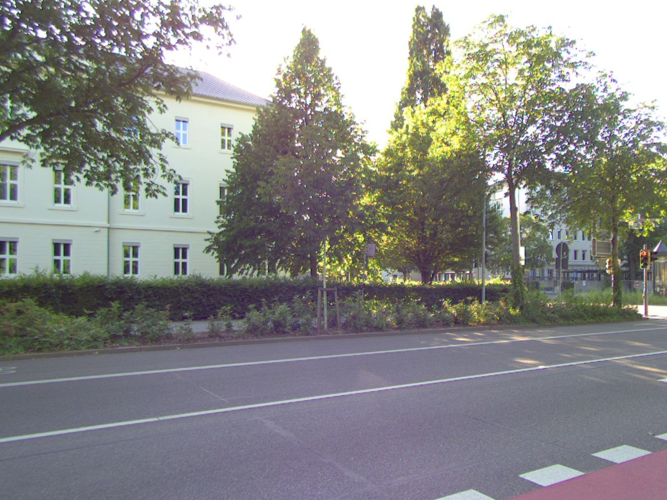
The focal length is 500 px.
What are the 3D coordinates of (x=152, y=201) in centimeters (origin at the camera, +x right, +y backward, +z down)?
(-1152, -3225, -298)

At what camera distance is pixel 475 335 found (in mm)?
13435

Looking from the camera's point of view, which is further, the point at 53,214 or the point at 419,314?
the point at 53,214

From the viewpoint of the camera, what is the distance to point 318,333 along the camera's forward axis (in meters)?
13.9

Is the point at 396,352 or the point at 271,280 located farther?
the point at 271,280

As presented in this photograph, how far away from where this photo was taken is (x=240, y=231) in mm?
23554

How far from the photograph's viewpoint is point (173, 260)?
4024 centimetres

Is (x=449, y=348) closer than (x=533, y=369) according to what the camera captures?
No

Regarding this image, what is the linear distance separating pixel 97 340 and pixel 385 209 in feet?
50.0

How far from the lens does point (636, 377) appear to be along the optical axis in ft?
24.4

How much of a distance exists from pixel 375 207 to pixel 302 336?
11.6 meters

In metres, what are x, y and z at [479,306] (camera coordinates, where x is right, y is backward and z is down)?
(5.60, -19.28, 2.08)

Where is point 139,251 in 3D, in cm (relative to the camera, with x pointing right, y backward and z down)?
(-1218, -3177, 12)

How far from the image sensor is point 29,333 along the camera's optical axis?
10783mm

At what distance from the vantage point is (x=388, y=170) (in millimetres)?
25629

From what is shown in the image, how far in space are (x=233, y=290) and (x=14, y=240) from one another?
16.7 metres

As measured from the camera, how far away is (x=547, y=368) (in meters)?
8.10

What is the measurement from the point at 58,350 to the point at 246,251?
13.4m

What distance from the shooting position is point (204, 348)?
441 inches

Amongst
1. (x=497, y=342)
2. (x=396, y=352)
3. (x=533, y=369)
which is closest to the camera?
(x=533, y=369)

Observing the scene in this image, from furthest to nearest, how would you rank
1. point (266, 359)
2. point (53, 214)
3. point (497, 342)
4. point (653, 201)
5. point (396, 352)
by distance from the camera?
point (53, 214)
point (653, 201)
point (497, 342)
point (396, 352)
point (266, 359)

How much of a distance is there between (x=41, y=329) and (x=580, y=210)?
21107mm

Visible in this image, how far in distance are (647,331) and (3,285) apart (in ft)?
62.4
